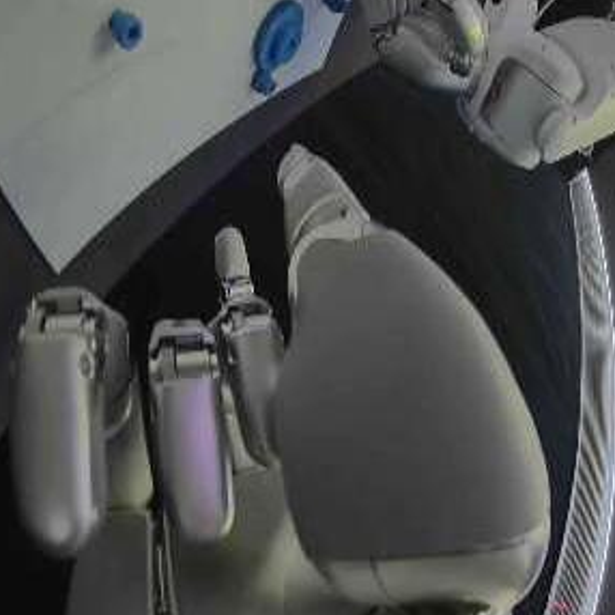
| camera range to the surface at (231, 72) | 21.4 centimeters. |
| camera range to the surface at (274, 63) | 23.5 centimeters. |
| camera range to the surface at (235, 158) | 35.7 centimeters. |
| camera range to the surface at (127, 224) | 24.2 centimeters. |
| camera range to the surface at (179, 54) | 15.1 centimeters. |
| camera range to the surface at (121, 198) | 19.7 centimeters. |
